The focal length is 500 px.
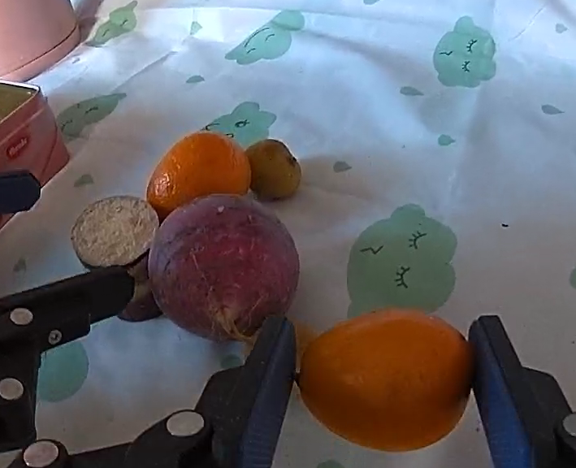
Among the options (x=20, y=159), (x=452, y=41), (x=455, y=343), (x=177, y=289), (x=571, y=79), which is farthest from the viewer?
(x=452, y=41)

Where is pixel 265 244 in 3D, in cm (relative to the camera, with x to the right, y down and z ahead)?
(-0.7, 0.3, 15.8)

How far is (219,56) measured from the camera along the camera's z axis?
1.168ft

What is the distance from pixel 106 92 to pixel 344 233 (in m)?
0.221

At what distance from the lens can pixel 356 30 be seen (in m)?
0.335

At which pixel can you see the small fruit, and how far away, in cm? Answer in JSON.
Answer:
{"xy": [385, 381], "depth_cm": 9.9}

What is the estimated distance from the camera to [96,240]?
0.586 feet

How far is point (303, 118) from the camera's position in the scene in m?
0.277

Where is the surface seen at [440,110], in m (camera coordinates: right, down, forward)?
(0.084, -0.069, 0.263)

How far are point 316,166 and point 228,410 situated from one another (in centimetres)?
17.4

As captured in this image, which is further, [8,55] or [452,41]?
[8,55]

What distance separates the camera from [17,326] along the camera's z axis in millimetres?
123

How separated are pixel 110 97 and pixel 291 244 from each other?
8.78 inches

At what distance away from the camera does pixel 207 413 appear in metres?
0.083

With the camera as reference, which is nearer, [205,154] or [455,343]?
[455,343]

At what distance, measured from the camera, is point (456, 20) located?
1.026 feet

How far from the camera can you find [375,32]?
330 millimetres

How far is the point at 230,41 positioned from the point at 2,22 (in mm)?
210
